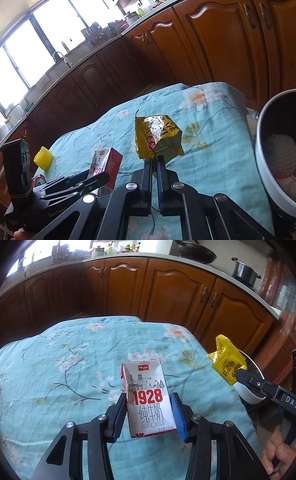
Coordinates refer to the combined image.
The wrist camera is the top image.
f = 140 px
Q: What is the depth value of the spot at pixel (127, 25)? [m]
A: 1.46 m
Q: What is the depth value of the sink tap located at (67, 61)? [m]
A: 1.43 m
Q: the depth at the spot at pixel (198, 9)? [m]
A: 0.49 m
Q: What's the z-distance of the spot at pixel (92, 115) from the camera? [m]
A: 1.47 m
